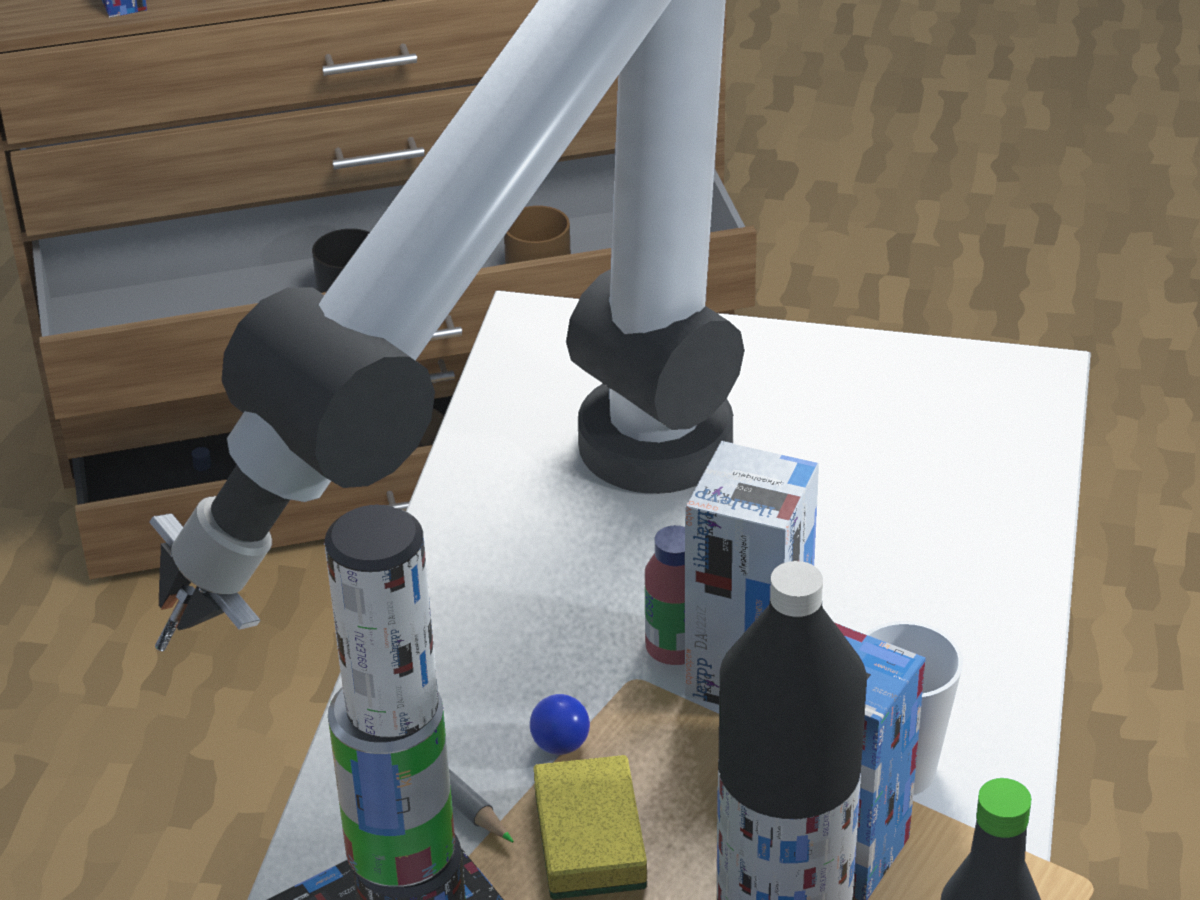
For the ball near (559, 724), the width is 0.04 m.
